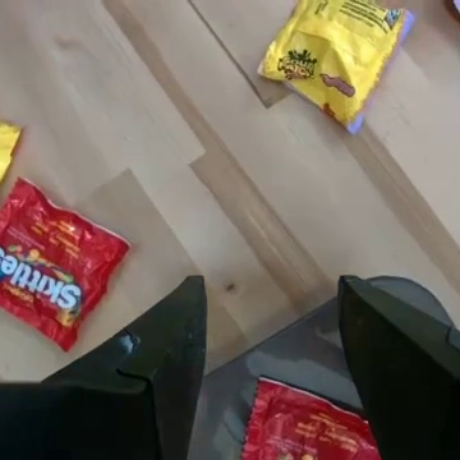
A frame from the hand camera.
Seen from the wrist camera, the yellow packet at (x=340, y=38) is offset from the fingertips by 42 millimetres to the right.
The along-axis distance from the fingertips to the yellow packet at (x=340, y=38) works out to 155 millimetres.
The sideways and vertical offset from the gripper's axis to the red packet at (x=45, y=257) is 126 millimetres to the left and 44 millimetres down.
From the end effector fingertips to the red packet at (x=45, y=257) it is 181 millimetres.
